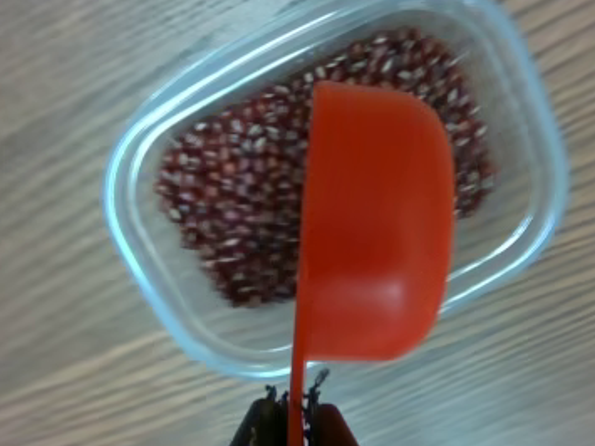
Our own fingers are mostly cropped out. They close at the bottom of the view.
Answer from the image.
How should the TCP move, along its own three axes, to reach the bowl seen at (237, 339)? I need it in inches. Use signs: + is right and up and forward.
-1.2, -2.3, 4.2
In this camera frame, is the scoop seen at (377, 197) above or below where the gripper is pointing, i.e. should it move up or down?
up
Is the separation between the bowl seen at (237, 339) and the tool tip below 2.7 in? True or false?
False
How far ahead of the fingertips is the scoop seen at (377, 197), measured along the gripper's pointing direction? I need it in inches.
0.8
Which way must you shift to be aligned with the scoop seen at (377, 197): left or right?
right
